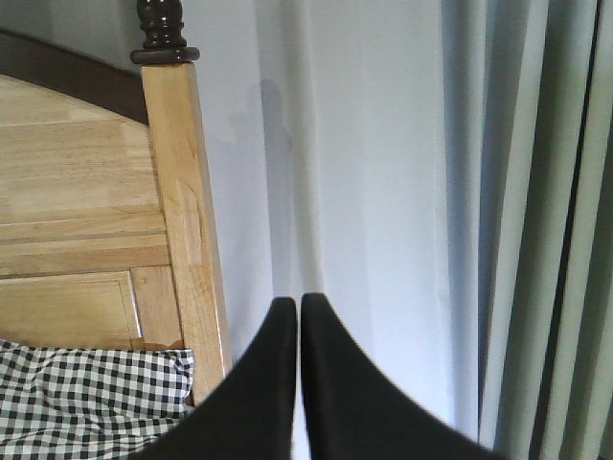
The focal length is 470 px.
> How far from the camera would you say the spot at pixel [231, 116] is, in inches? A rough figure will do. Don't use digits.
thirty-two inches
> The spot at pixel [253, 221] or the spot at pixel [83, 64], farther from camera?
the spot at pixel [253, 221]
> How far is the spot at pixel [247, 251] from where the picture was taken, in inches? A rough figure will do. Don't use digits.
thirty-four inches
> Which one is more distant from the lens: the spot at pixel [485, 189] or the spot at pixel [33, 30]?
the spot at pixel [485, 189]
